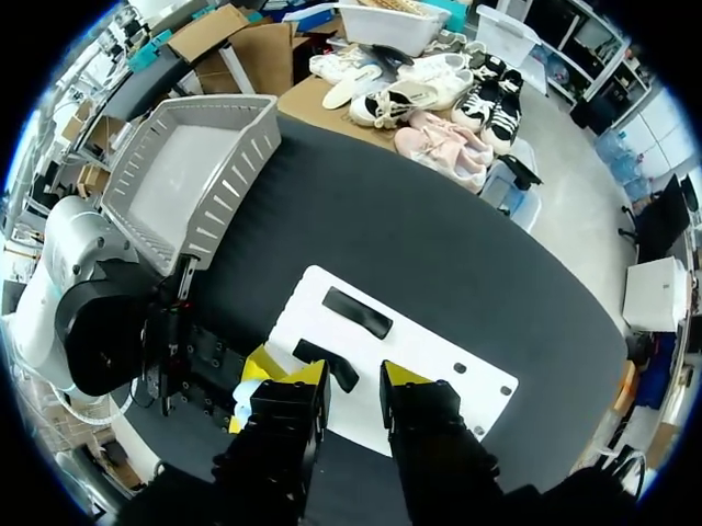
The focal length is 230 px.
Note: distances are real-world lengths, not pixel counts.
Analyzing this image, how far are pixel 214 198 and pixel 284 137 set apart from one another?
5.76 inches

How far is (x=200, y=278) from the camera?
0.859 feet

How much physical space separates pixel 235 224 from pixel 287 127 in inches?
6.56

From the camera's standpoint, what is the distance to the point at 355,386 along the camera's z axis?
0.752 ft

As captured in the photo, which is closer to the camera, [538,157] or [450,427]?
[450,427]

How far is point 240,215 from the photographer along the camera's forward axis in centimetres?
27.1

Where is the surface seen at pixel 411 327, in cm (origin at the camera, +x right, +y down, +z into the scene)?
(5.9, 5.5, 23.5)

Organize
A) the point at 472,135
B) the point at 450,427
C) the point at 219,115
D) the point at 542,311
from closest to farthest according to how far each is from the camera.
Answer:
the point at 450,427 → the point at 542,311 → the point at 219,115 → the point at 472,135

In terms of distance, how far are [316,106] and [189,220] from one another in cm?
60.4

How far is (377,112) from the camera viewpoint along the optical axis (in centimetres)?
49.6

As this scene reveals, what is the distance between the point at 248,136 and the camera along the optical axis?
0.208 m

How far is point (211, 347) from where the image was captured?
112 mm

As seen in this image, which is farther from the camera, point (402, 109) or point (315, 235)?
point (402, 109)

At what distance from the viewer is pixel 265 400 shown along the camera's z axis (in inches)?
2.82

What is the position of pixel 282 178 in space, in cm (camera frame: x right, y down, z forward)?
(-9.6, -12.8, 27.5)

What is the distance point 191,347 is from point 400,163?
0.961ft

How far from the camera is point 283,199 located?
27.0 centimetres

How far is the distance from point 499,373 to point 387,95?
62.1 cm

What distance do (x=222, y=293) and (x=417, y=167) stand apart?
0.974 ft

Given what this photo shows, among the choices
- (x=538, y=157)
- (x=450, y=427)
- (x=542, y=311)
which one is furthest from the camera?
(x=538, y=157)

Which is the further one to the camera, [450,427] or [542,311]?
[542,311]

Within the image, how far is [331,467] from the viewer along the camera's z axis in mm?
225

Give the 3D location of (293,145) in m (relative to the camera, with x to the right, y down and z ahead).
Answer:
(-0.088, -0.184, 0.282)
